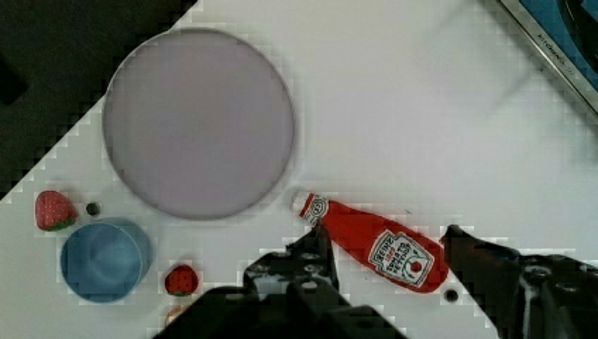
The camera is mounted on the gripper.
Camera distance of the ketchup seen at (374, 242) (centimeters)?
Close to 54.5 cm.

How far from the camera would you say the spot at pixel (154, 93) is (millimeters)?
The camera is 554 mm from the spot at pixel (154, 93).

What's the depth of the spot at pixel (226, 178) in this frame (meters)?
The spot at pixel (226, 178) sits about 0.562 m away.

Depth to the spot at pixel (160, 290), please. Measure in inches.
About 22.6 in.

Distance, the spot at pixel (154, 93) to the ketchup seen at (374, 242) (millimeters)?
Estimated: 335 mm.

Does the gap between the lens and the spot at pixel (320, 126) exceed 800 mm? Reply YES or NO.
NO

